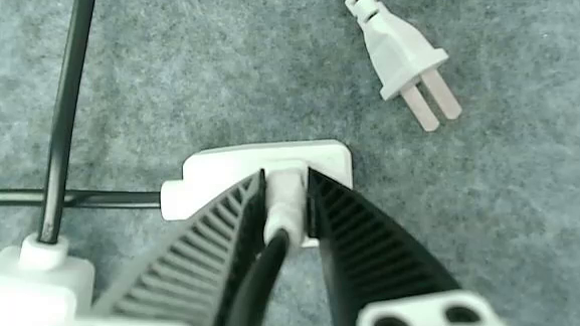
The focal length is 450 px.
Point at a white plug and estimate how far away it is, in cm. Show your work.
Pixel: (405, 58)
Edge pixels: (378, 76), (418, 30)
Apparent size = √((418 − 378)² + (76 − 30)²) = 61 px
True size ≈ 1.8 cm
Distance = focal length × true size ÷ apparent size = 450 × 1.8 ÷ 61 = 13.3 cm
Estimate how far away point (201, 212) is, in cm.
10.5
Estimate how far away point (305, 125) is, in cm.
15.0
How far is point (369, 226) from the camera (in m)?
0.102
